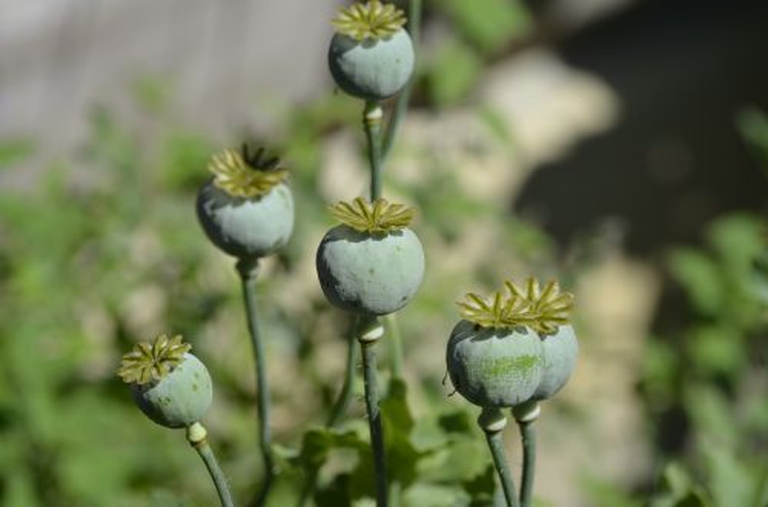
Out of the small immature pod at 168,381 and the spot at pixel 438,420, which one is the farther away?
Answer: That's the spot at pixel 438,420.
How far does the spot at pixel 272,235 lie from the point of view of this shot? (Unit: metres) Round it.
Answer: 0.84m, roughly.
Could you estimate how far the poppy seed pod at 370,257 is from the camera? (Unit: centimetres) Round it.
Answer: The poppy seed pod at 370,257 sits about 76cm away.
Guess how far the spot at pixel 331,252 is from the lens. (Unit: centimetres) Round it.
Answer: 76cm, roughly.
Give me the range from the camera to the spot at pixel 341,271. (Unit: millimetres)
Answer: It's 760mm away.
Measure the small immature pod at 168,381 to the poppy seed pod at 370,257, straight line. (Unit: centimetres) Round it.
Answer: 9cm
